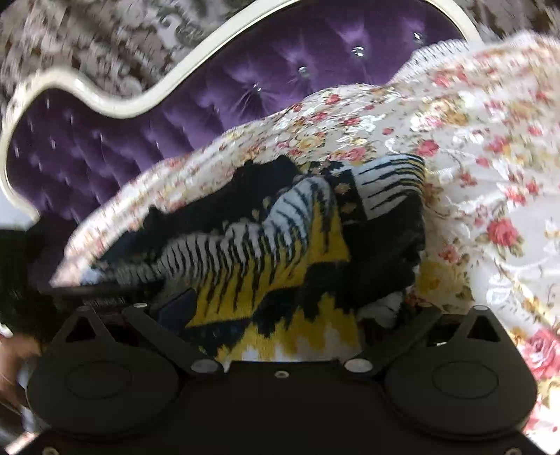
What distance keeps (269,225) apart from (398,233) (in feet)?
0.292

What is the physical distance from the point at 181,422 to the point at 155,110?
0.600 metres

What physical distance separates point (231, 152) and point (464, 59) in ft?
1.260

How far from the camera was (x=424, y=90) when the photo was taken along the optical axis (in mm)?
249

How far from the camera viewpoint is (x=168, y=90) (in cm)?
45.6

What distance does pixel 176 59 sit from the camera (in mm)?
421

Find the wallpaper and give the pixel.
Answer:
(87,42)

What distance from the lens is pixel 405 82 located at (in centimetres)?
28.9

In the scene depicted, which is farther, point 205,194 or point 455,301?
point 205,194

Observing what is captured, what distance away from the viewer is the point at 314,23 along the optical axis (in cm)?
30.2

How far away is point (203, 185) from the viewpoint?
33.8 cm

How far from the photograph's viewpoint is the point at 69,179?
1.857 ft

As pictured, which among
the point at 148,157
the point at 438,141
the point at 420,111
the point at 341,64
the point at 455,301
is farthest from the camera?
the point at 148,157

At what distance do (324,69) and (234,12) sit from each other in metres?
0.194

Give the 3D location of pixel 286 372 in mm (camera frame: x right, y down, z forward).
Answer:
(1, 34, 56)

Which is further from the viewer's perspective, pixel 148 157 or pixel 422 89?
pixel 148 157

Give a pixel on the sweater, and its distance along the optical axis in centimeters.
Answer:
(280, 245), 16.5 centimeters

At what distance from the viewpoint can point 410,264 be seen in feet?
0.375

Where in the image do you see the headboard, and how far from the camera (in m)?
(244,87), 0.397 m

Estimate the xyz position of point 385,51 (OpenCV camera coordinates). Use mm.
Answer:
(151, -267, 301)
